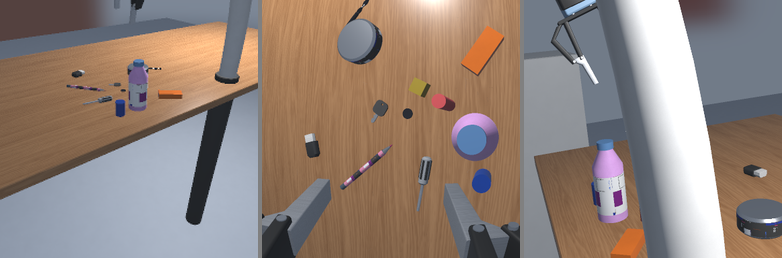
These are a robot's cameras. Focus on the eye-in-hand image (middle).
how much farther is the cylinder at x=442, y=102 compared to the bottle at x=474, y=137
3.2in, approximately.
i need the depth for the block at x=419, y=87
Its depth is about 14.7in.
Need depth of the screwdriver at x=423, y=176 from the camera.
15.0in or so.
